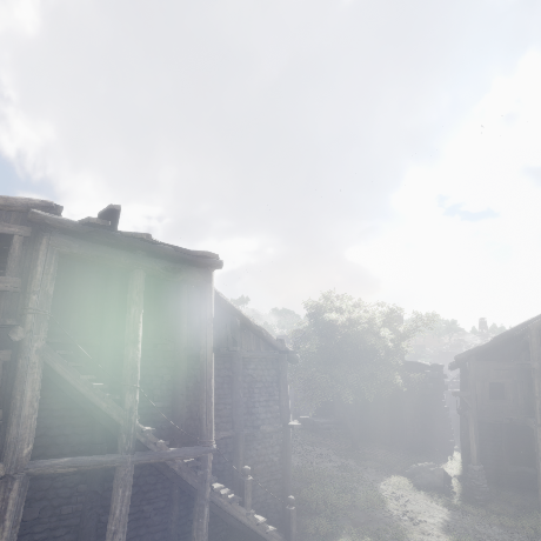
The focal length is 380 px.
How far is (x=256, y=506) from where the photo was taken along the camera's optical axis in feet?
44.3

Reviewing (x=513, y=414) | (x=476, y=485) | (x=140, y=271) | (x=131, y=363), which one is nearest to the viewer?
(x=131, y=363)

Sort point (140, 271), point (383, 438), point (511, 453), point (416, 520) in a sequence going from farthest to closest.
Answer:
point (383, 438) → point (511, 453) → point (416, 520) → point (140, 271)

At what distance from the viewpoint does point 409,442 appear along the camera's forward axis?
28.2m

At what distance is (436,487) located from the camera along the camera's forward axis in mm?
18313

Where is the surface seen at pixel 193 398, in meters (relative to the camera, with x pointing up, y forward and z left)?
(-4.48, 12.72, 2.69)

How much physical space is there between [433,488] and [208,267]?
16357 millimetres

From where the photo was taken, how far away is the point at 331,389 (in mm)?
25822

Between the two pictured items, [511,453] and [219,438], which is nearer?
[219,438]

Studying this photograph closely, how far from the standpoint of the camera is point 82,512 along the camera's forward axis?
382 inches

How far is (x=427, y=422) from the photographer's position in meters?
30.7

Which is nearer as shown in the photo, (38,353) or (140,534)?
(38,353)

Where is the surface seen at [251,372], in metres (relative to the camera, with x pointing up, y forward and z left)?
(-4.07, 14.56, 0.79)

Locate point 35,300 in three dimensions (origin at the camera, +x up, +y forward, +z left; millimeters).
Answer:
(-710, 8269, 5294)

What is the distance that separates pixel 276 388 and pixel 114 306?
24.2 feet

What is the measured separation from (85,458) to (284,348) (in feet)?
29.4

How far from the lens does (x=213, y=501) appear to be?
10064mm

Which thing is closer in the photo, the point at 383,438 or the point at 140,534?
the point at 140,534

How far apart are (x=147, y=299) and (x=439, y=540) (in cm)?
1355

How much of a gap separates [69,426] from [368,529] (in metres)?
11.3

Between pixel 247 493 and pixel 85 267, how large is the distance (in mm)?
8360

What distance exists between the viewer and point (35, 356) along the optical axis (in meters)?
8.01

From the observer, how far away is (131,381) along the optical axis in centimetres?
925
